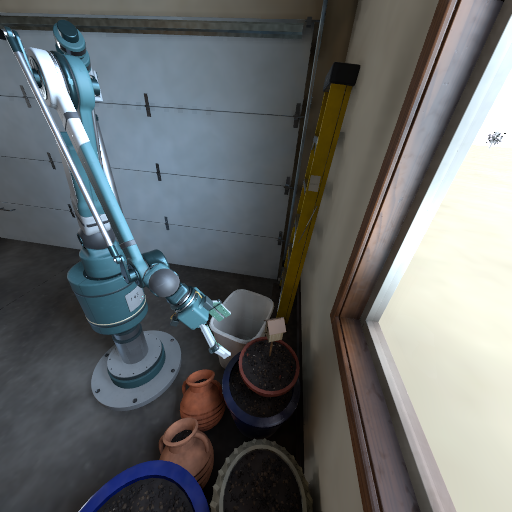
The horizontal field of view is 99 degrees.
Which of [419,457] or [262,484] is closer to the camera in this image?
[419,457]

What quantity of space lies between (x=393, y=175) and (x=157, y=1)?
2.099 m

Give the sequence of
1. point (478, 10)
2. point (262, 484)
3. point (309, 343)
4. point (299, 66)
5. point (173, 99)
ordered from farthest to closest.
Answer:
1. point (173, 99)
2. point (299, 66)
3. point (309, 343)
4. point (262, 484)
5. point (478, 10)

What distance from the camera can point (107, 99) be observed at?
1821mm

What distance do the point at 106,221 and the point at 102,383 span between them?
113.4 centimetres

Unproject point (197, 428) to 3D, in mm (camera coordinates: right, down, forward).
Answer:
(-287, 845, 1055)

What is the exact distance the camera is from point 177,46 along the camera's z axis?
1.567 meters

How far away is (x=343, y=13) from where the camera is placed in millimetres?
1386

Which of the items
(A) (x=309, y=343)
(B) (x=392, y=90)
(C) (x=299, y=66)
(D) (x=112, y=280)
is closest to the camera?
(B) (x=392, y=90)

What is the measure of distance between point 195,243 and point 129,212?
78.2 centimetres

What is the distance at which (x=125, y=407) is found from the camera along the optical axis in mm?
1285

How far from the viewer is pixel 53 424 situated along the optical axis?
122.7 cm

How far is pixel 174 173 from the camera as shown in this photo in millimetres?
2052

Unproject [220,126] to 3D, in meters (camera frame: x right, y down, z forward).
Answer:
(-0.294, -1.074, 1.786)

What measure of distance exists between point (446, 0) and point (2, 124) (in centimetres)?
336.7

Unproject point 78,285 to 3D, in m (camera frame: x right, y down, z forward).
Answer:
(-0.796, 0.132, 0.966)

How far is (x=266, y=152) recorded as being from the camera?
1.829 metres

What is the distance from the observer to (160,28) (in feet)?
4.924

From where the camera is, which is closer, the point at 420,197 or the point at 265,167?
the point at 420,197

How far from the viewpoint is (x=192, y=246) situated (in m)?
2.451

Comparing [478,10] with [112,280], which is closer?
[478,10]

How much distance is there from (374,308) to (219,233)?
181.1cm

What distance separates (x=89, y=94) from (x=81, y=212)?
1.359 feet
